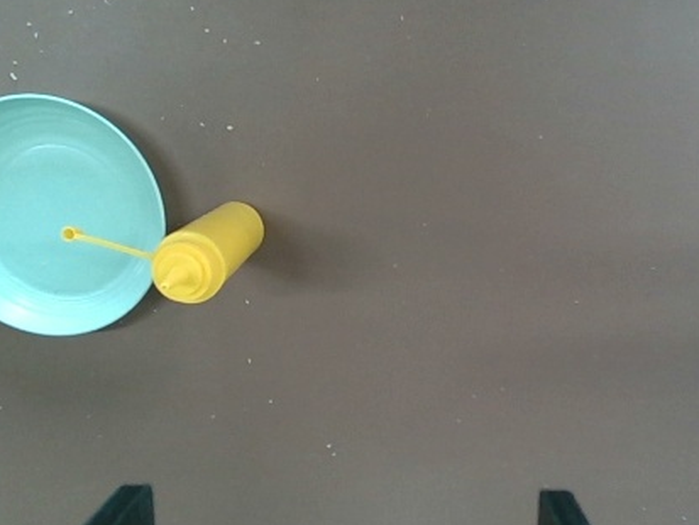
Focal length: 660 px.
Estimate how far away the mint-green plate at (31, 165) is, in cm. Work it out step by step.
True span ≈ 19.7 cm
Edges: (43, 95), (43, 332)
Span in pixels = 332 - 95 = 237 px
Depth = focal length × true span / span in pixels = 660 × 19.7 / 237 = 54.9 cm
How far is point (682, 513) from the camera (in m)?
0.611
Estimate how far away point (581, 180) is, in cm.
54.0
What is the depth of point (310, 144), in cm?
53.7
